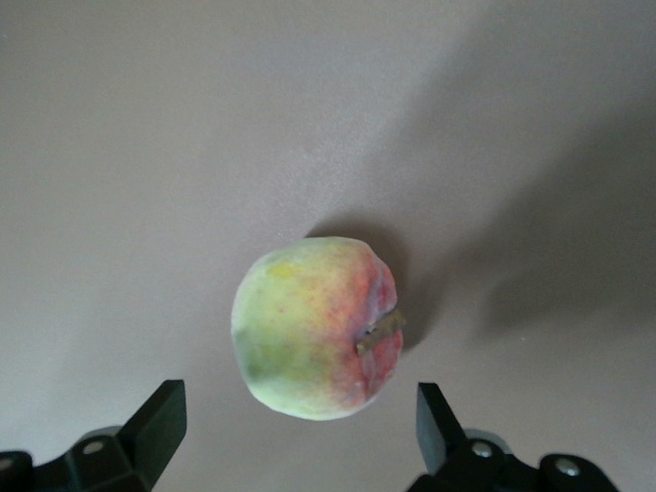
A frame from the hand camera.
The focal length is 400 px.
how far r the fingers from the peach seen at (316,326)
0.036 m
